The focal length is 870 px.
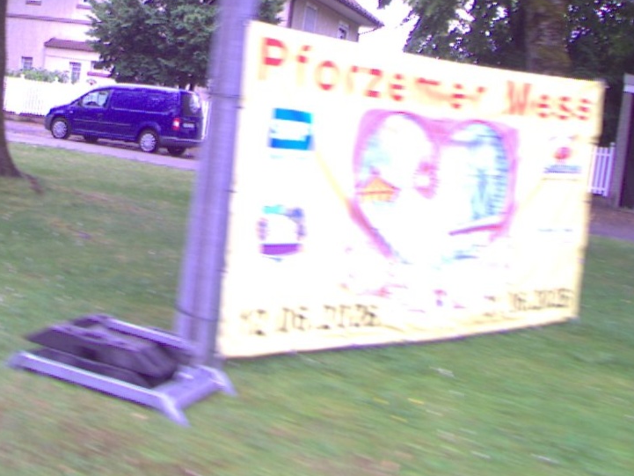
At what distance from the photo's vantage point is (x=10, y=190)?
9.73 m

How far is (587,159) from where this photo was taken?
692 cm

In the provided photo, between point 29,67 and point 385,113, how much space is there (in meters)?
37.1

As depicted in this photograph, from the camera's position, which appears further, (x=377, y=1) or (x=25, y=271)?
(x=377, y=1)

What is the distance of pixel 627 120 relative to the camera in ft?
78.3

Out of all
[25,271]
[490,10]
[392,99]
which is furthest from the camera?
[490,10]

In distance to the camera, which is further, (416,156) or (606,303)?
(606,303)

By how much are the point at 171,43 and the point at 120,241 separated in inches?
812

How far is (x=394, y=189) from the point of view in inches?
218

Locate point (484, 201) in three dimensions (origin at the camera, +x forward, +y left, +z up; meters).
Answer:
(6.24, -1.14, 0.25)

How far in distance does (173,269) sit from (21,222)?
6.81ft

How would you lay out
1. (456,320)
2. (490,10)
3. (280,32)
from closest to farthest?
(280,32) < (456,320) < (490,10)

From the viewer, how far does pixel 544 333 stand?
6.72 metres

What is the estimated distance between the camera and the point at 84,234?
27.6 feet

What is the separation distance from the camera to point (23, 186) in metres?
9.94

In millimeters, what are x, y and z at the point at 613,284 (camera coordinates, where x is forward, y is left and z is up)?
(9470, -2973, -427)

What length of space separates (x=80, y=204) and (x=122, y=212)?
504mm

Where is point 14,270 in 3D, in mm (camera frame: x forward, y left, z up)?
(6580, 2359, -253)

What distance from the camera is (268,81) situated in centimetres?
471

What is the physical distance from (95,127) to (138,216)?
14740mm

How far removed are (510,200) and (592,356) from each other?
113cm

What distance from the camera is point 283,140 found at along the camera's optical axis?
487cm

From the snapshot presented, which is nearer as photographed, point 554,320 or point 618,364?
point 618,364
